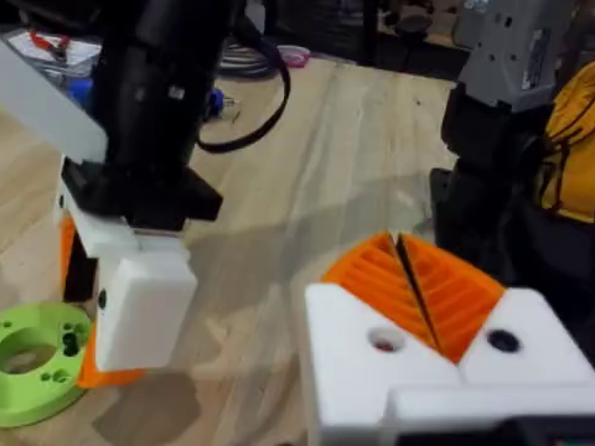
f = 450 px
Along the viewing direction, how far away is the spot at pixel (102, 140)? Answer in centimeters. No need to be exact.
20

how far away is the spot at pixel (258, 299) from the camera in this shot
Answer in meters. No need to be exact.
0.38

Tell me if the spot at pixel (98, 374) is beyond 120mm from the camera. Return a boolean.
true

